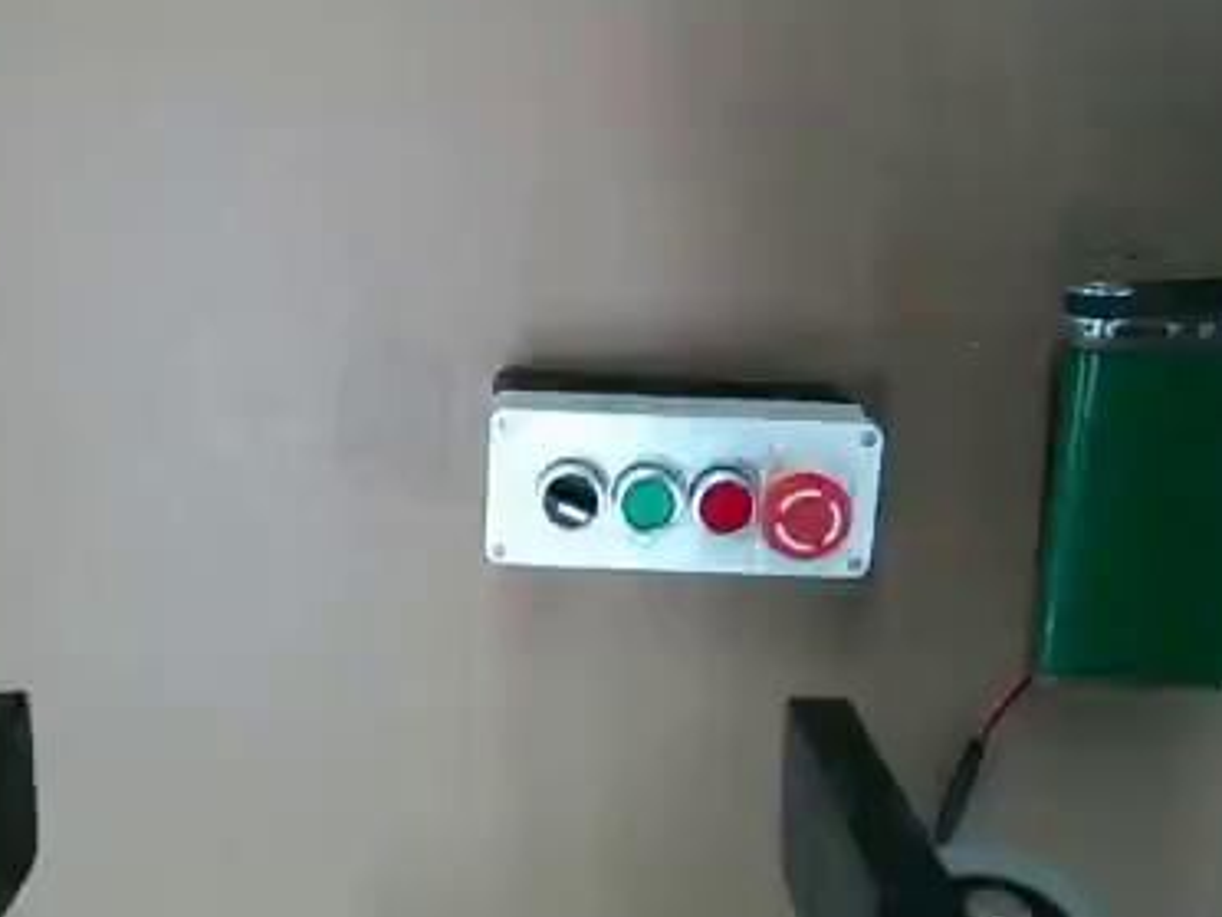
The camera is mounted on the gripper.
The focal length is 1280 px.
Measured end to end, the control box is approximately one hundred seventy-one millimetres.
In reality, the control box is seventy-nine millimetres wide.
